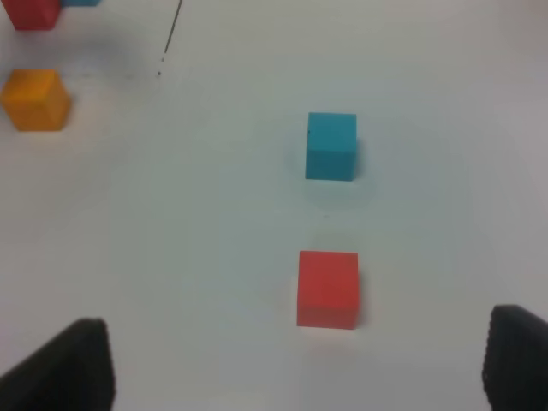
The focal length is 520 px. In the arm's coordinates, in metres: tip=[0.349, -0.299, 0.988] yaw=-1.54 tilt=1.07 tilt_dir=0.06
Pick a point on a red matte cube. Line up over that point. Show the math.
Red matte cube: pixel (328, 294)
Spot straight below the gripper: below the image
Gap right in the image ≈ 0.031 m
Gap up in the image ≈ 0.115 m
Image right, in the arm's axes = (cos(yaw), sin(yaw)) = (cos(-1.54), sin(-1.54)) = (0.031, -1.000)
Image up, in the arm's axes = (-sin(yaw), cos(yaw)) = (1.000, 0.031)
Move = gap right × image right + gap up × image up = 0.031 × (0.031, -1.000) + 0.115 × (1.000, 0.031) = (0.116, -0.027) m
New position = tip + move = (0.349, -0.299) + (0.116, -0.027) = (0.465, -0.326) m
Length of the move = √(0.116² + (-0.027)²) = 0.119 m
Already lined up (within 0.02 m)? 0.119 ≥ 0.02, so no
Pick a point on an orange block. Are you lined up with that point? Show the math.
Orange block: pixel (35, 98)
Spot straight below the gripper: below the image
Gap right in the image ≈ -0.203 m
Gap up in the image ≈ 0.301 m
Image right, in the arm's axes = (cos(yaw), sin(yaw)) = (cos(-1.54), sin(-1.54)) = (0.031, -1.000)
Image up, in the arm's axes = (-sin(yaw), cos(yaw)) = (1.000, 0.031)
Move = gap right × image right + gap up × image up = -0.203 × (0.031, -1.000) + 0.301 × (1.000, 0.031) = (0.295, 0.212) m
New position = tip + move = (0.349, -0.299) + (0.295, 0.212) = (0.644, -0.087) m
Length of the move = √(0.295² + 0.212²) = 0.363 m
Lined up (within 0.02 m)? 0.363 ≥ 0.02, so no
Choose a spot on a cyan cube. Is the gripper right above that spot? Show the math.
Cyan cube: pixel (331, 143)
Spot straight below the gripper: below the image
Gap right in the image ≈ 0.044 m
Gap up in the image ≈ 0.245 m
Image right, in the arm's axes = (cos(yaw), sin(yaw)) = (cos(-1.54), sin(-1.54)) = (0.031, -1.000)
Image up, in the arm's axes = (-sin(yaw), cos(yaw)) = (1.000, 0.031)
Move = gap right × image right + gap up × image up = 0.044 × (0.031, -1.000) + 0.245 × (1.000, 0.031) = (0.246, -0.036) m
New position = tip + move = (0.349, -0.299) + (0.246, -0.036) = (0.595, -0.335) m
Length of the move = √(0.246² + (-0.036)²) = 0.249 m
Lined up (within 0.02 m)? 0.249 ≥ 0.02, so no
